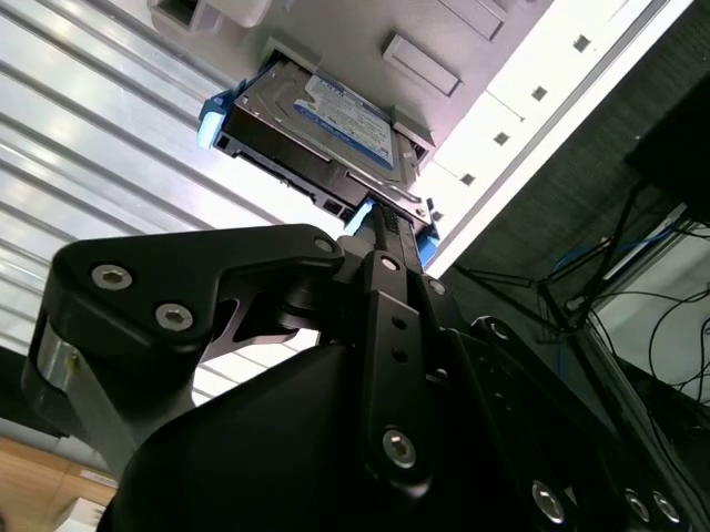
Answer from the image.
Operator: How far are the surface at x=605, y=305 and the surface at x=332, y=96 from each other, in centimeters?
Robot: Close to 125.5 cm.
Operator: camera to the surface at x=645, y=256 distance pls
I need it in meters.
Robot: Close to 1.167 m.
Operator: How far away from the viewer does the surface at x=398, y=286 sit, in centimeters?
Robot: Around 11.5 cm.
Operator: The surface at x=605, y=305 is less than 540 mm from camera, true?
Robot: Nope.
